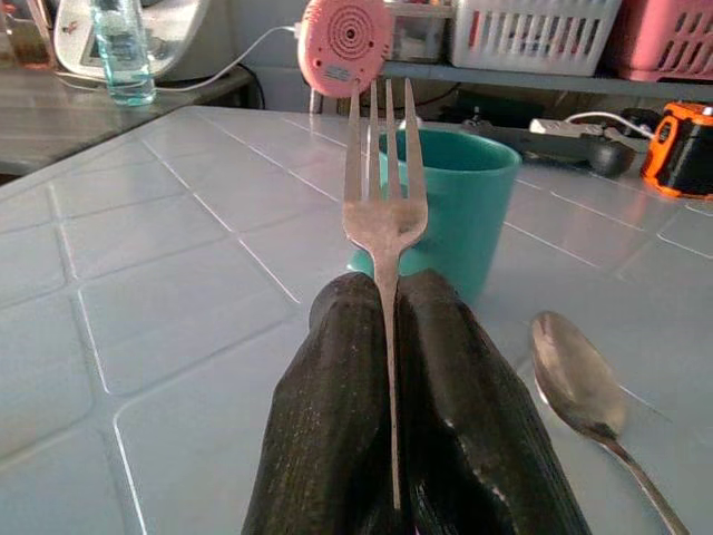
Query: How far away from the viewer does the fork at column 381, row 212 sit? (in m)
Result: 0.121 metres
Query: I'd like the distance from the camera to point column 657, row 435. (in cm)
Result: 20.3 centimetres
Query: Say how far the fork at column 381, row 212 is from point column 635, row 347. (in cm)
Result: 21.1 centimetres
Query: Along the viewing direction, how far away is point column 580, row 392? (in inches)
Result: 8.0 inches
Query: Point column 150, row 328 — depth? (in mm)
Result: 239 millimetres
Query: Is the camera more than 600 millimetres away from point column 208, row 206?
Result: no
